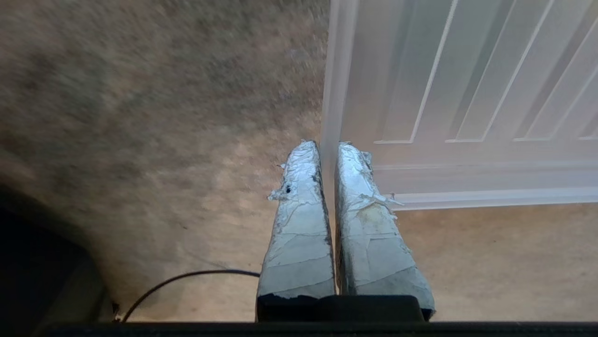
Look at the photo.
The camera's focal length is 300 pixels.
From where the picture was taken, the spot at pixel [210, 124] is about 10.4 inches away.
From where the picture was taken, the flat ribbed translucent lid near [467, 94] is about 8.5 inches away.
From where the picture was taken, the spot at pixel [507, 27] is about 7.4 inches away.
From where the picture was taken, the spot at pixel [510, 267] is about 17.4 inches away.
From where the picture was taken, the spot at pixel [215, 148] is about 11.2 inches away.
